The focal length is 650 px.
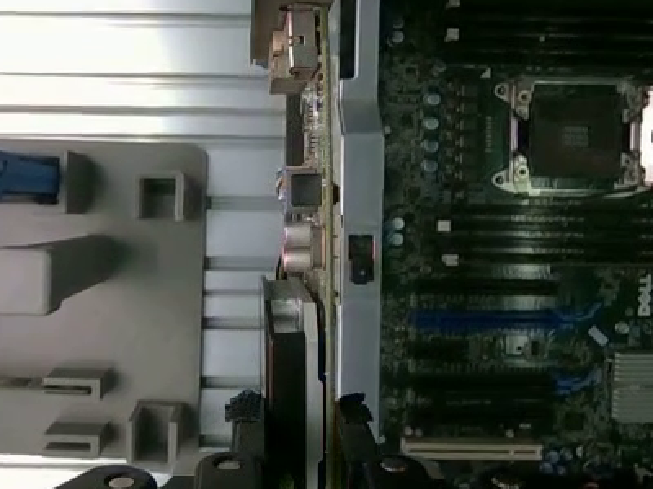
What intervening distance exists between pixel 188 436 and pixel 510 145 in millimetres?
278

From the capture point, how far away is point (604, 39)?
16.32 inches

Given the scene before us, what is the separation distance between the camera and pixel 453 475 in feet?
1.392

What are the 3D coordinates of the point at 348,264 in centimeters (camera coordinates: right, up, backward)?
(0.8, -0.8, -25.8)

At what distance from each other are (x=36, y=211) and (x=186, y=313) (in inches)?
4.53

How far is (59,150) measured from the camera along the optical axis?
14.42 inches

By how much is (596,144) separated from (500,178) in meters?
0.065

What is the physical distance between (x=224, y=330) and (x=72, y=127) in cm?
16.7

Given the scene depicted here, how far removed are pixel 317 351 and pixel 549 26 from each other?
1.124 feet

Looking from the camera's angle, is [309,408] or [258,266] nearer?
[309,408]

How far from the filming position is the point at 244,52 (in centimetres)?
41.3

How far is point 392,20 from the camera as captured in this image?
40.0cm

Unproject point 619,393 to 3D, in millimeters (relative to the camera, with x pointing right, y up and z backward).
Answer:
(183, -94, -425)

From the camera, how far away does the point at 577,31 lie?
413mm

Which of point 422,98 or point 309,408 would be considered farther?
point 422,98

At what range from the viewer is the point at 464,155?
406 mm

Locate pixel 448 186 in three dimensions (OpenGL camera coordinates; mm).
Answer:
(76, 37, -413)

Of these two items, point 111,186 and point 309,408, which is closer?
point 309,408

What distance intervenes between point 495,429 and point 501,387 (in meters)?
0.028

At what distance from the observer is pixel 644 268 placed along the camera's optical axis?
16.77 inches

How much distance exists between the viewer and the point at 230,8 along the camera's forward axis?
410mm
